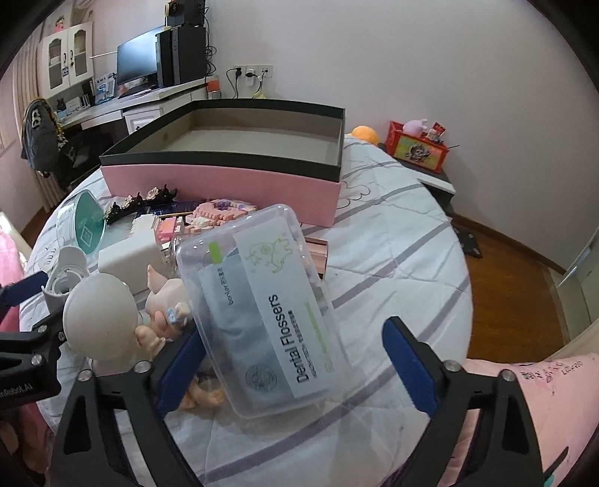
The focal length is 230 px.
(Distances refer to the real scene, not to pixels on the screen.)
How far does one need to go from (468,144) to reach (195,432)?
1.669 metres

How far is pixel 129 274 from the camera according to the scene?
13.1cm

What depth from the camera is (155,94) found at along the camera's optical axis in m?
0.726

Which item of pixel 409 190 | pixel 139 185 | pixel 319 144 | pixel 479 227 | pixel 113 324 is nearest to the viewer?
pixel 113 324

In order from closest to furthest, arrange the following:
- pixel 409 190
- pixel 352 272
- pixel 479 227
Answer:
pixel 352 272
pixel 409 190
pixel 479 227

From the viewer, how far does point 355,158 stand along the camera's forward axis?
0.981 feet

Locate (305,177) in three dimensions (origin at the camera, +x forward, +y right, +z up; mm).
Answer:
(171, 8, 61)

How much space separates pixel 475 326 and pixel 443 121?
1165mm

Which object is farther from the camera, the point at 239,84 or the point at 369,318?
the point at 239,84

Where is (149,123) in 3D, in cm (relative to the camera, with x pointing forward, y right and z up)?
(24.7, -21.4, 19.5)

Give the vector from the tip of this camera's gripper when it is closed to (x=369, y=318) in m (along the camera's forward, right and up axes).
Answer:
(0.015, 0.048, -0.005)

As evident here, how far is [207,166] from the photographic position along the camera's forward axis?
0.177m

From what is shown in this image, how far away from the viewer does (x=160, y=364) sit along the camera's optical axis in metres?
0.067

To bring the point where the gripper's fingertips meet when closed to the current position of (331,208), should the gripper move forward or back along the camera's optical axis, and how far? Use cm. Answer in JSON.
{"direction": "forward", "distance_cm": 5.8}

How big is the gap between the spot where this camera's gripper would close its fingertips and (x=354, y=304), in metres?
0.045

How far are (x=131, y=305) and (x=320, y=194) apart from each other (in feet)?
0.501

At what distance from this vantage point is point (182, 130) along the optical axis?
12.94 inches

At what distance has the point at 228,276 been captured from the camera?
9.3cm

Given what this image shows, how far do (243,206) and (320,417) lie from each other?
0.160 m

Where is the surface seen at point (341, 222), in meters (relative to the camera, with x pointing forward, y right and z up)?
(0.207, 0.042, 0.031)

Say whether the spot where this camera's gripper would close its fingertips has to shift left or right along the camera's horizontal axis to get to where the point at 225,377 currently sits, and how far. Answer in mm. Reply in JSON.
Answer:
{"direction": "left", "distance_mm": 33}

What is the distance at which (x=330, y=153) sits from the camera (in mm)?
302

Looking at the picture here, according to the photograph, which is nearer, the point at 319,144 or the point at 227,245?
the point at 227,245

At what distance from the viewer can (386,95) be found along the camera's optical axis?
98.8 cm

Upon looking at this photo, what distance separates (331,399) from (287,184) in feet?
0.509

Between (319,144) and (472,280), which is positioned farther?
(472,280)

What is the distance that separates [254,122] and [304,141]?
0.106 m
